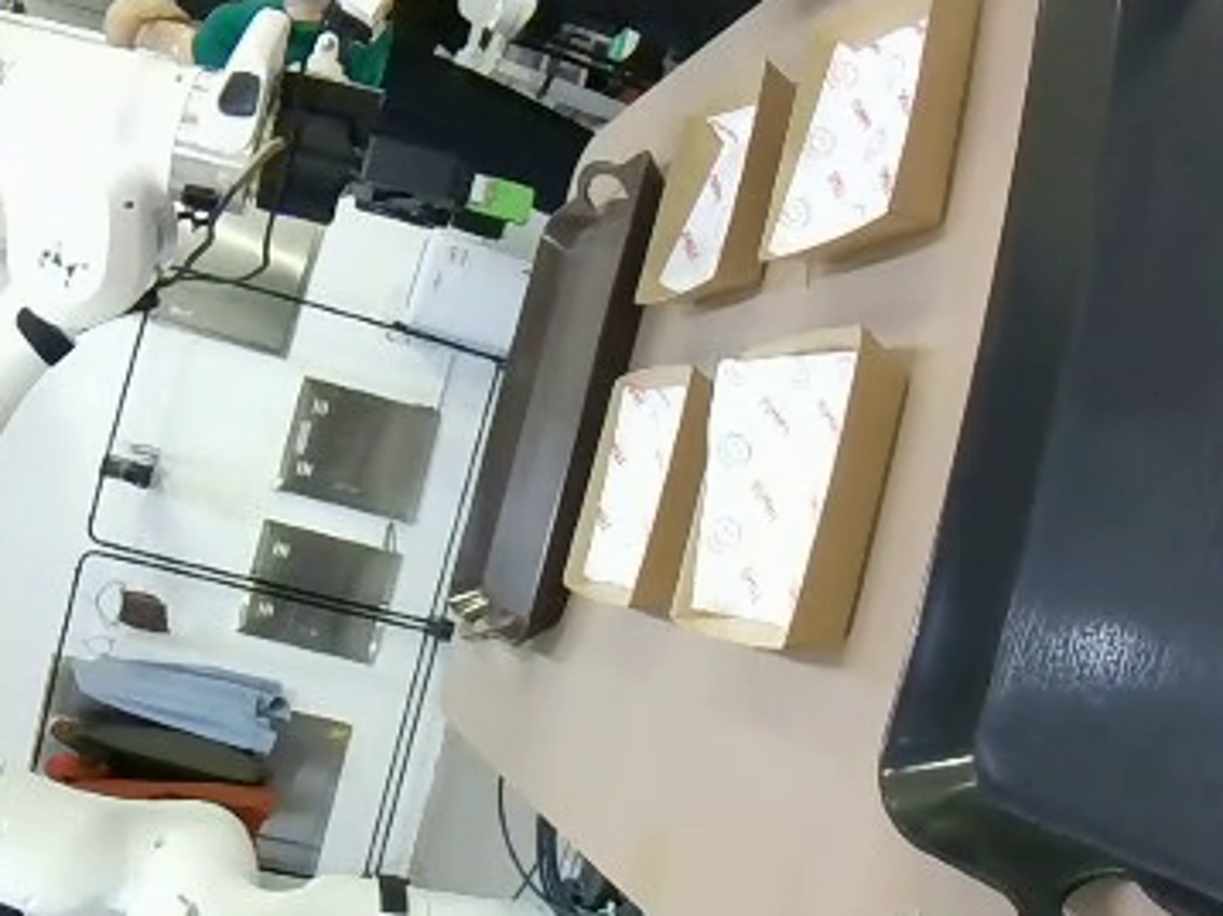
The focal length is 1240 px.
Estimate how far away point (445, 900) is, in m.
1.045
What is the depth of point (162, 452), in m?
3.992
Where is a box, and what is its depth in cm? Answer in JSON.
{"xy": [807, 408], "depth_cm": 55.1}
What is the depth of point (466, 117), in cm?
270.4
